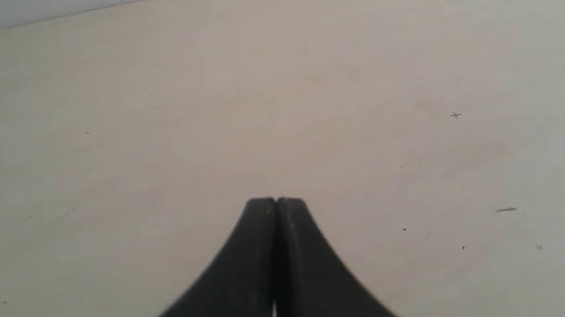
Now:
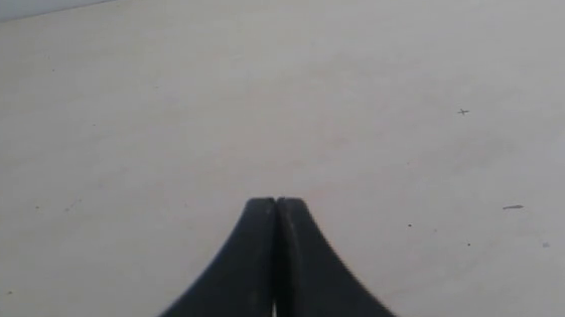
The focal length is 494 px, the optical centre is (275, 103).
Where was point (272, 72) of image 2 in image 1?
[266, 78]
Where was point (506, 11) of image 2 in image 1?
[497, 15]
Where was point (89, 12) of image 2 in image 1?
[83, 20]
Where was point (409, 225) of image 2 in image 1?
[404, 230]
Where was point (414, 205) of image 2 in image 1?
[408, 210]
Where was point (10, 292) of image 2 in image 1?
[5, 302]
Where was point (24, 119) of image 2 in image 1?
[18, 127]
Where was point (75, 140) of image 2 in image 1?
[69, 148]
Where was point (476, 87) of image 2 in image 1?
[469, 90]
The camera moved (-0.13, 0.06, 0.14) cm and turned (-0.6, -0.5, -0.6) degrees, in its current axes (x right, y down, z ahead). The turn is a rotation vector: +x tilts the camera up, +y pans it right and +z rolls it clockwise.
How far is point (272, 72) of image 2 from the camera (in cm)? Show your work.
Same point in image 1: (266, 78)
Lens distortion: small
Corrected for the turn = (266, 78) rotated by (0.6, 0.5, 0.6) degrees = (271, 73)
Parallax in x = 271 - 272 = -1 px, too small to triangulate
Estimated depth ≈ 49.0 cm
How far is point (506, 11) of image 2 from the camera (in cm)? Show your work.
Same point in image 1: (497, 15)
Lens distortion: small
Corrected for the turn = (497, 15) rotated by (0.6, 0.5, 0.6) degrees = (504, 12)
Parallax in x = 504 - 506 = -2 px, too small to triangulate
Estimated depth ≈ 56.2 cm
